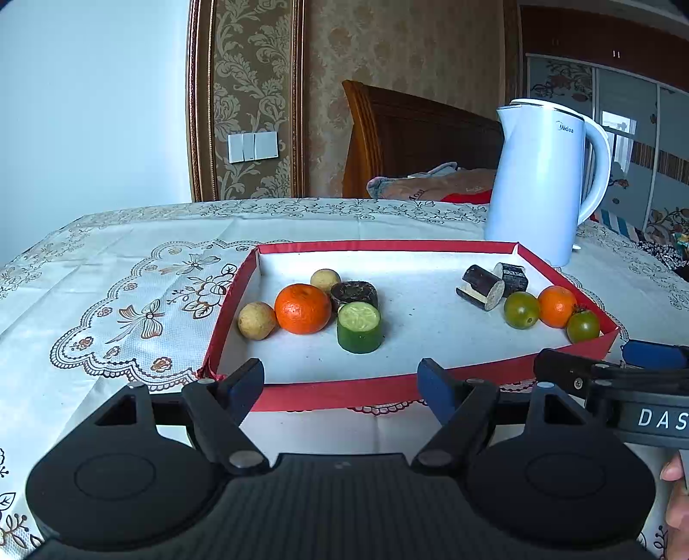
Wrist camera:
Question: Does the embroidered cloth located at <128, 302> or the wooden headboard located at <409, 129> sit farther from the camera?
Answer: the wooden headboard

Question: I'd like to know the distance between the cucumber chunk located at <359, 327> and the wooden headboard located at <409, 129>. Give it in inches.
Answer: 53.7 in

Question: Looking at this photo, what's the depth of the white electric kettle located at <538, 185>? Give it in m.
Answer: 0.367 m

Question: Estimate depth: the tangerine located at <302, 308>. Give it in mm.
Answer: 236 mm

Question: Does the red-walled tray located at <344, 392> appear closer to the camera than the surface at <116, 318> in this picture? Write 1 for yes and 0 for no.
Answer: 1

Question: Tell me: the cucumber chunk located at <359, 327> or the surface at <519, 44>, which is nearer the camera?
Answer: the cucumber chunk located at <359, 327>

